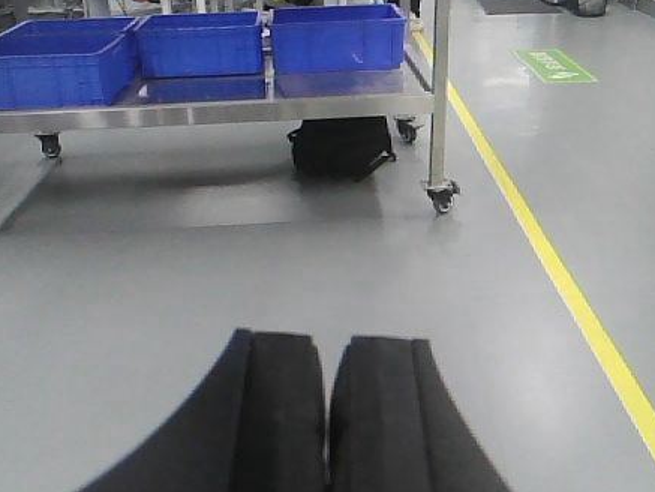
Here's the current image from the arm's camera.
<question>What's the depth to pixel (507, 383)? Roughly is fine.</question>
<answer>157 centimeters</answer>
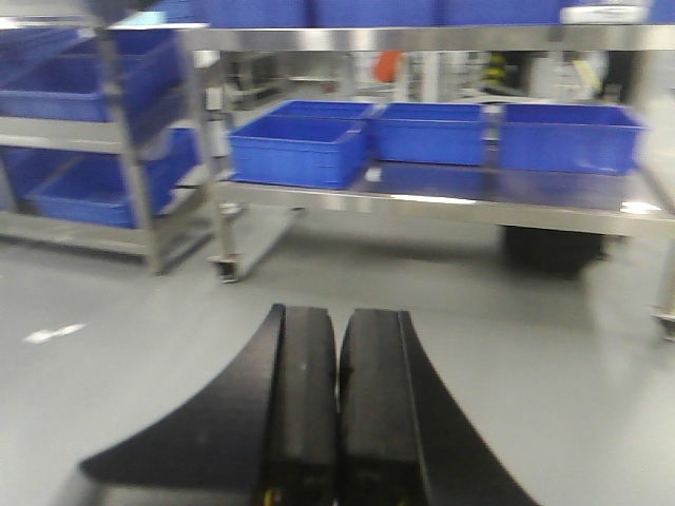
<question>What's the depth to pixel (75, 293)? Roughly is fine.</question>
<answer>195 centimeters</answer>
